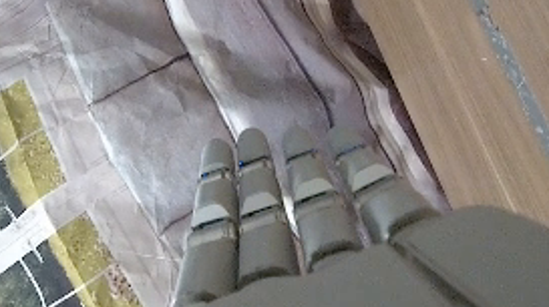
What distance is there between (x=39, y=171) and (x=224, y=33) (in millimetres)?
293

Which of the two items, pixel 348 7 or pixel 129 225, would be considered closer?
pixel 129 225

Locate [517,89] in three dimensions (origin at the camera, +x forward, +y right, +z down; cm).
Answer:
(32.6, 16.1, -3.9)

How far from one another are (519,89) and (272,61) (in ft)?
1.084

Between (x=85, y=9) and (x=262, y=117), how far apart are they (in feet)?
0.968

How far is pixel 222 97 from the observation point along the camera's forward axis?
57.6 cm

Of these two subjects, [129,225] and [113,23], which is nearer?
[129,225]

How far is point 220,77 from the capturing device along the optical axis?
1.932 feet

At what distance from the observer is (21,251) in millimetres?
560

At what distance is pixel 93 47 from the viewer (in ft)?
1.958

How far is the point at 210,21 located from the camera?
2.006 ft

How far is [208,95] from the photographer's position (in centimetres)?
57.6

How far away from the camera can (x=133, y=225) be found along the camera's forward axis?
1.869 ft

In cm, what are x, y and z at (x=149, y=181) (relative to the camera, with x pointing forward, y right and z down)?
(57.1, -16.5, 3.4)

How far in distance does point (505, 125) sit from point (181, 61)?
0.390 metres

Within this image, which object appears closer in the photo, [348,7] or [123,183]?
[123,183]

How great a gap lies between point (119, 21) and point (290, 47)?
241mm

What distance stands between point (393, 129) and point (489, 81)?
0.257 metres

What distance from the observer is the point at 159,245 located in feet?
1.904

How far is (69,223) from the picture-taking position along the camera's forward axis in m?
0.543

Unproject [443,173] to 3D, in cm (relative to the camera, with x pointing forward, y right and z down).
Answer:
(54.6, 19.1, 2.3)
